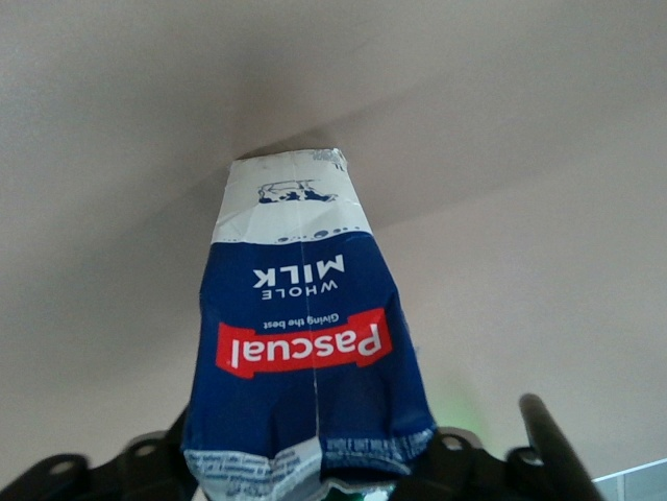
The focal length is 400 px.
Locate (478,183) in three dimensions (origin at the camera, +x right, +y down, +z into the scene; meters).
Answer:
(0.102, -0.049, 0.287)

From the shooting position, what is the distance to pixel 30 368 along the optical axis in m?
0.354

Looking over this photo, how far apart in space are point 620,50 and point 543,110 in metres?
0.051

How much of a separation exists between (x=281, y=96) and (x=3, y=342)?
1.022 feet

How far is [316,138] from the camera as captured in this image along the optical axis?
25.7 centimetres

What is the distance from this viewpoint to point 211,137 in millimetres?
249

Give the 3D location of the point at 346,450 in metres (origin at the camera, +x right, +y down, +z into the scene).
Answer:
(0.003, 0.049, 0.099)

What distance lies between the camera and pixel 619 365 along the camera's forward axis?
441 millimetres

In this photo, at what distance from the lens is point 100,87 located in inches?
8.90

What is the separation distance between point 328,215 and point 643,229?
296mm

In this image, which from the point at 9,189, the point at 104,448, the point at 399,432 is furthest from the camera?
the point at 104,448

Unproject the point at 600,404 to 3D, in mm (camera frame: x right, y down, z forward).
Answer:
(323, 186, 487)

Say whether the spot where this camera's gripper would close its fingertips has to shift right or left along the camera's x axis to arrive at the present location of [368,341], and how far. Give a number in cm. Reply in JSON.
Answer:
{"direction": "right", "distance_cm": 2.1}

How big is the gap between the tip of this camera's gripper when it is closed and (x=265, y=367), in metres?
0.054

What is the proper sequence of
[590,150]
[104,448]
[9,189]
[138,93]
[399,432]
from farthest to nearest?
[104,448], [590,150], [9,189], [138,93], [399,432]

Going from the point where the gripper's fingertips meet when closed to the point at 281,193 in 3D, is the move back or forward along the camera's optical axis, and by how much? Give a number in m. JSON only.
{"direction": "forward", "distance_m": 0.035}

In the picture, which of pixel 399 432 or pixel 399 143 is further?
pixel 399 143

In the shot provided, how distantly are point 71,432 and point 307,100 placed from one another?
418 mm

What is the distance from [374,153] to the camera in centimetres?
26.7

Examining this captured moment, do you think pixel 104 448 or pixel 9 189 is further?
pixel 104 448

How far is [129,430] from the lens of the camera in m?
0.422

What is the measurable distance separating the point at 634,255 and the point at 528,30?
22.6cm

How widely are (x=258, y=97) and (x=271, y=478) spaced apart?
206 mm

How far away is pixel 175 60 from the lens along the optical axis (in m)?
0.222

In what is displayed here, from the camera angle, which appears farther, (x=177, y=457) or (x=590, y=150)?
(x=590, y=150)

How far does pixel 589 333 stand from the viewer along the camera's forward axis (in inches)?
15.83

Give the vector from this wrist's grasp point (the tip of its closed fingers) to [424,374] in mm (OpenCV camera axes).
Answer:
(102, 65, 250)
